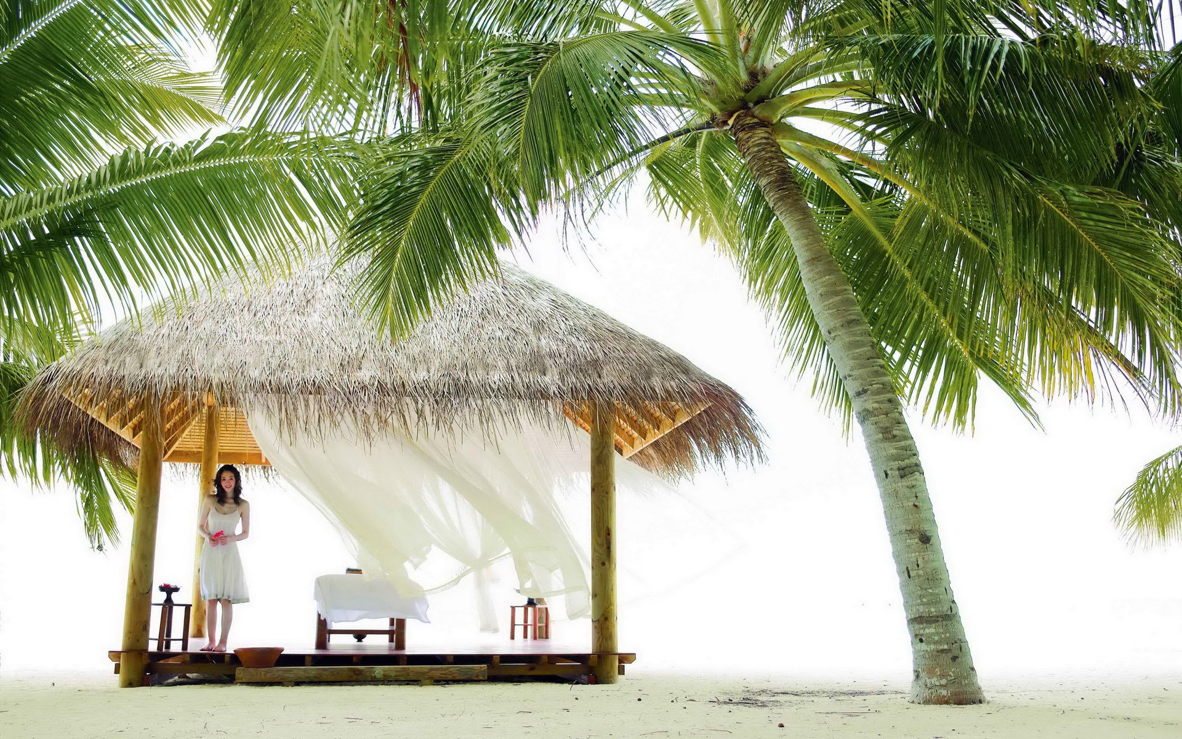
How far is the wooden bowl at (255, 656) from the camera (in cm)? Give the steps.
Endpoints: (234, 652), (283, 651)
Real size ≈ 25.8 cm
Apparent size = √((283 − 234)² + (652 − 651)²) = 49 px
Focal length ≈ 1000 px
Distance = focal length × real size ÷ apparent size = 1000 × 25.8 ÷ 49 = 526.5 cm
